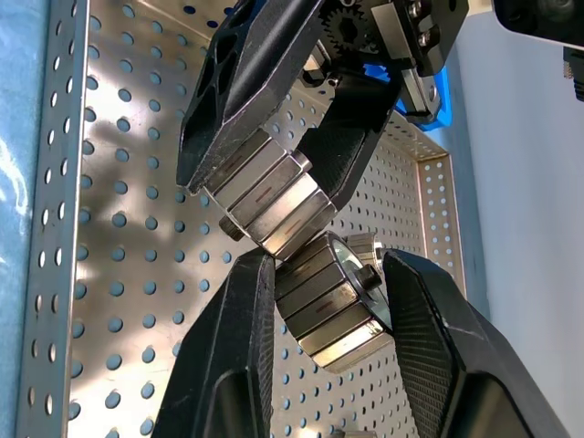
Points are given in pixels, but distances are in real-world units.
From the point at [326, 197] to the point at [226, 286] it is 40 mm.
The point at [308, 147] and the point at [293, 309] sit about 62 mm from each other.
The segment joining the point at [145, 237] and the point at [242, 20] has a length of 105 mm.
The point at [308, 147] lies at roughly 135 mm from the camera.
